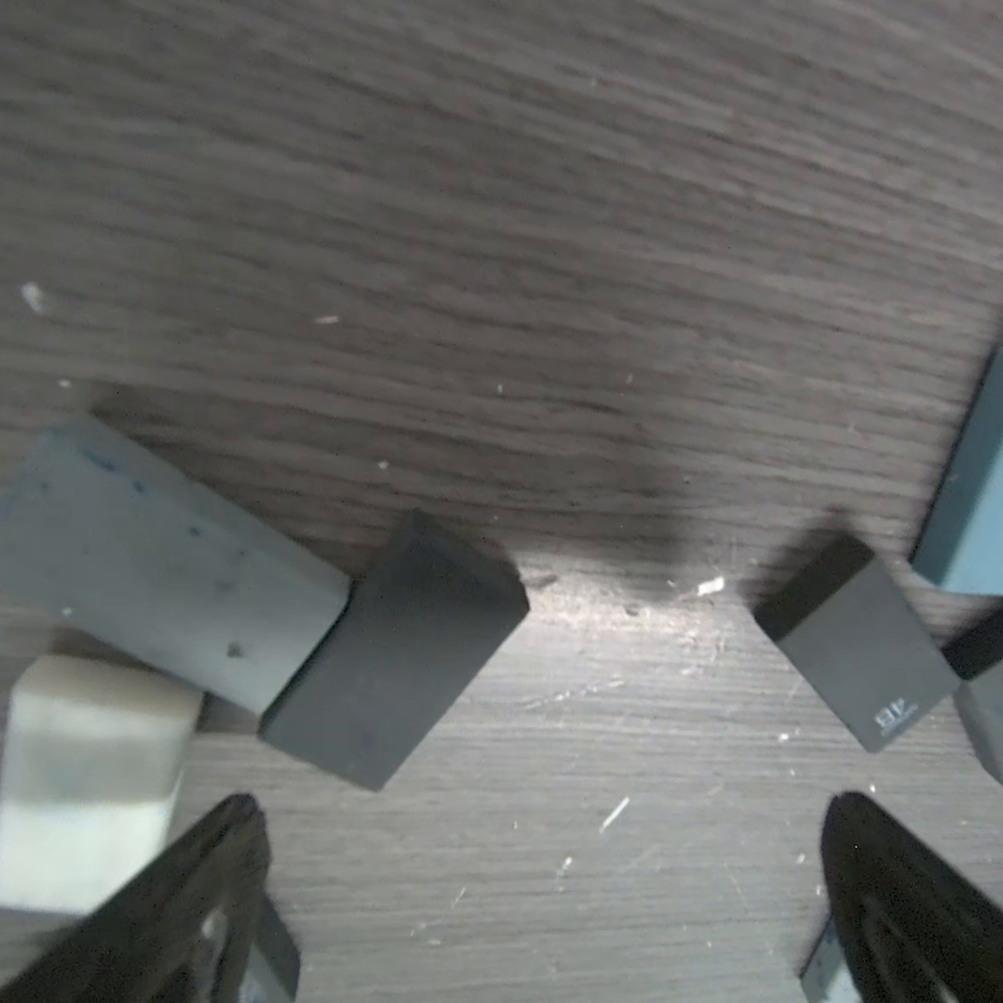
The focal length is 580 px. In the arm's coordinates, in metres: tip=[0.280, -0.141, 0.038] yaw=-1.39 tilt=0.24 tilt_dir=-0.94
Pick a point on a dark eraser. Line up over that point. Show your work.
Dark eraser: pixel (396, 660)
Where the gripper would land: (506, 723)
Error right in the picture ≈ -0.020 m
Error up in the picture ≈ 0.023 m
Picture right, in the arm's axes = (cos(yaw), sin(yaw)) = (cos(-1.39), sin(-1.39)) = (0.180, -0.984)
Picture up, in the arm's axes = (-sin(yaw), cos(yaw)) = (0.984, 0.180)
Move = error right × picture right + error up × picture up = -0.020 × (0.180, -0.984) + 0.023 × (0.984, 0.180) = (0.019, 0.024) m
Goal = tip + move = (0.280, -0.141) + (0.019, 0.024) = (0.299, -0.117) m
Length of the move = √(0.019² + 0.024²) = 0.031 m
Lined up before moving (within 0.02 m)? 0.031 ≥ 0.02, so no
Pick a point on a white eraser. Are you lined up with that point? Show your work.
White eraser: pixel (91, 775)
Where the gripper would land: (506, 723)
Error right in the picture ≈ -0.070 m
Error up in the picture ≈ 0.009 m, ignoring height (the point only appears below the landing spot because of the viewpoint)
Picture right, in the arm's axes = (cos(yaw), sin(yaw)) = (cos(-1.39), sin(-1.39)) = (0.180, -0.984)
Picture up, in the arm's axes = (-sin(yaw), cos(yaw)) = (0.984, 0.180)
Move = error right × picture right + error up × picture up = -0.070 × (0.180, -0.984) + 0.009 × (0.984, 0.180) = (-0.004, 0.071) m
Goal = tip + move = (0.280, -0.141) + (-0.004, 0.071) = (0.276, -0.070) m
Length of the move = √((-0.004)² + 0.071²) = 0.071 m
Lined up (within 0.02 m)? 0.071 ≥ 0.02, so no
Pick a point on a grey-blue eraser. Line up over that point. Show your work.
Grey-blue eraser: pixel (153, 567)
Where the gripper would land: (506, 723)
Error right in the picture ≈ -0.052 m
Error up in the picture ≈ 0.043 m
Picture right, in the arm's axes = (cos(yaw), sin(yaw)) = (cos(-1.39), sin(-1.39)) = (0.180, -0.984)
Picture up, in the arm's axes = (-sin(yaw), cos(yaw)) = (0.984, 0.180)
Move = error right × picture right + error up × picture up = -0.052 × (0.180, -0.984) + 0.043 × (0.984, 0.180) = (0.033, 0.059) m
Goal = tip + move = (0.280, -0.141) + (0.033, 0.059) = (0.313, -0.082) m
Length of the move = √(0.033² + 0.059²) = 0.068 m
Lined up before moving (within 0.02 m)? 0.068 ≥ 0.02, so no
